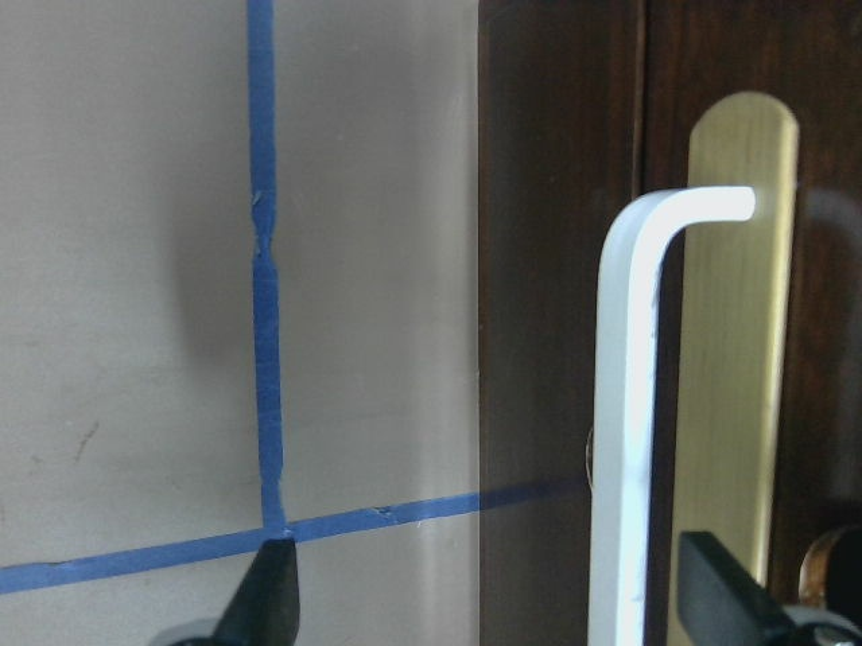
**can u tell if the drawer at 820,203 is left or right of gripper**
Right.

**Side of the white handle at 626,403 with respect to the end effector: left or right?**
Right.

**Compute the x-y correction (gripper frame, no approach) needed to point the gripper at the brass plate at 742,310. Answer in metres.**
Right: 0.057 metres, up: 0.063 metres.

